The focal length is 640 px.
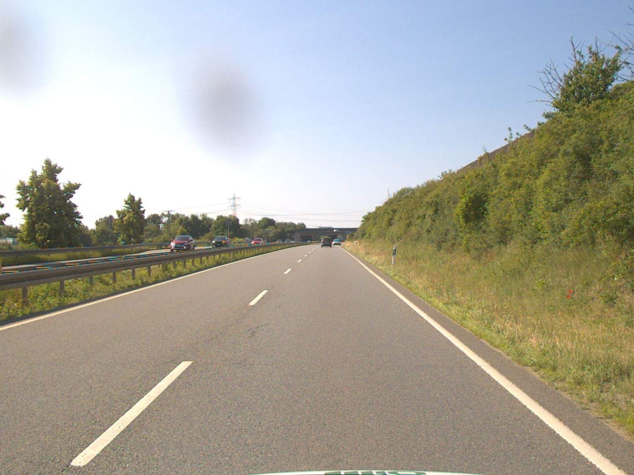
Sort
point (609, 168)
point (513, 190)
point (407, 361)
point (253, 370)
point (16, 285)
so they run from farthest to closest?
point (513, 190), point (609, 168), point (16, 285), point (407, 361), point (253, 370)

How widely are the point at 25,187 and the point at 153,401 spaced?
5181 cm

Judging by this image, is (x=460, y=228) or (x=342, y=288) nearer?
(x=342, y=288)

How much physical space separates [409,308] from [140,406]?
871 cm

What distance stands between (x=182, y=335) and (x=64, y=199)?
1864 inches

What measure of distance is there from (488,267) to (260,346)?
48.4 feet

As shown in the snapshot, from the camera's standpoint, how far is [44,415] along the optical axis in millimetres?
5453

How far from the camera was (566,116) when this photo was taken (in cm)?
2200

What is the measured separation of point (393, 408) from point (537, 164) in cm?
1920

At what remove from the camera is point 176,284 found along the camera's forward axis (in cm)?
2031

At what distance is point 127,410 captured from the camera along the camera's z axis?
5651 mm

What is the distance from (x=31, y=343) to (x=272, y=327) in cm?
360

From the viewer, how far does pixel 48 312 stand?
13.2 meters

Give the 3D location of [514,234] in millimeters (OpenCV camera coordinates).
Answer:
(7180, -120, 23052)

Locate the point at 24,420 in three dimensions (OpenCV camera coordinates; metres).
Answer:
(-2.41, 1.44, 5.40)

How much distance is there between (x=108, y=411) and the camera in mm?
5586

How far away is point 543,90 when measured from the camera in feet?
83.1

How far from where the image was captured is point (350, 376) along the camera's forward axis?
274 inches

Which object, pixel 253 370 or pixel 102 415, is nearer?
pixel 102 415

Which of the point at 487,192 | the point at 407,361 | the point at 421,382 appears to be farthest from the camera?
the point at 487,192

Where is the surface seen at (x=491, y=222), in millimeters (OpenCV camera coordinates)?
(6409, -519, 23294)

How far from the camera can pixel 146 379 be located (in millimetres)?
6859

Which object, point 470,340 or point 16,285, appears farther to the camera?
point 16,285
